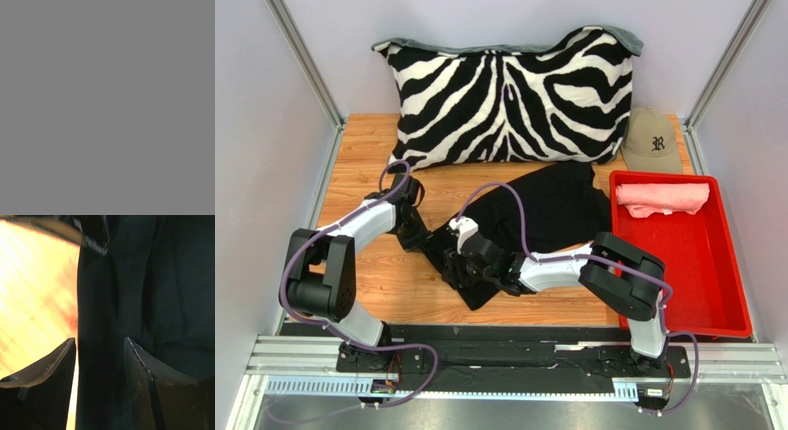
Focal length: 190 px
(1) Hey, is the hand aimed at the black cloth at x=199, y=282 to within about 40 millimeters?
Solution: nope
(2) if the hand moves 20 millimeters straight ahead, does it still fall short of the black cloth at x=199, y=282
Solution: yep
